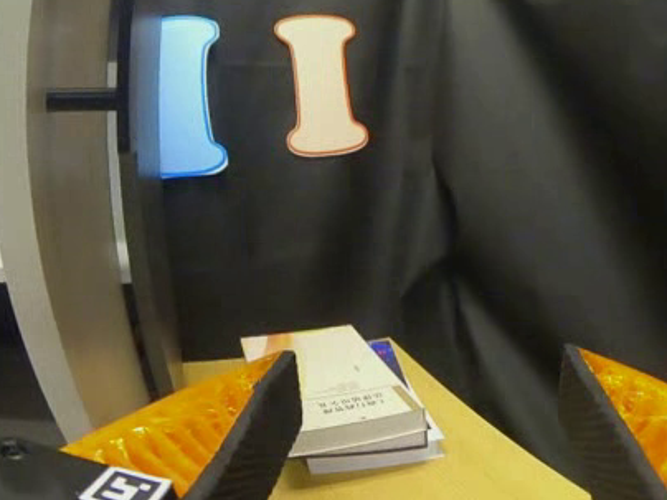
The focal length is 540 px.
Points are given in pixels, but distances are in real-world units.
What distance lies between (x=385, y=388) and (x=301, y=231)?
0.479 metres

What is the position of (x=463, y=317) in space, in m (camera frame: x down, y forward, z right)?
(0.180, 1.156, 0.283)

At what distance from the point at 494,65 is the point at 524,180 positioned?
0.277 meters

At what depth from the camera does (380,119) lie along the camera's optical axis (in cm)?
108.8

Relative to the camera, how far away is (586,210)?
2.734ft

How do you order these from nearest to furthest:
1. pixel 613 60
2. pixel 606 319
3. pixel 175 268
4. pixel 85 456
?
pixel 85 456, pixel 613 60, pixel 606 319, pixel 175 268

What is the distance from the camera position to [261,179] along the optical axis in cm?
99.5

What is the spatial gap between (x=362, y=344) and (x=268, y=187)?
0.403 m

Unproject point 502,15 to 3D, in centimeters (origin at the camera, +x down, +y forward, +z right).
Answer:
(-52.7, 91.5, 33.3)

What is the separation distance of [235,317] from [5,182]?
906mm

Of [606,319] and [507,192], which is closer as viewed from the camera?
[606,319]

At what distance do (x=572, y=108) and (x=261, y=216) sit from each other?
0.621 m

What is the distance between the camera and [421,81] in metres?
1.119

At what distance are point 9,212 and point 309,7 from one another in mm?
986

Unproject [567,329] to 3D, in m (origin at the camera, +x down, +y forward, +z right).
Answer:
(0.185, 0.910, 0.422)

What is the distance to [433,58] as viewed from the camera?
1105 millimetres

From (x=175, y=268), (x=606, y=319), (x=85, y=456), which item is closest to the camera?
(x=85, y=456)

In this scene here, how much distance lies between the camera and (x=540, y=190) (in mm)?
911

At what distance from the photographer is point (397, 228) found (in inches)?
45.53

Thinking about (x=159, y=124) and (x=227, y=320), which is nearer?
(x=159, y=124)

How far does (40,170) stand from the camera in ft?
0.577

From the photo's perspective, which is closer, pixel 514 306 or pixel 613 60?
pixel 613 60

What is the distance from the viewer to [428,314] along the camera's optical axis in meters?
1.205
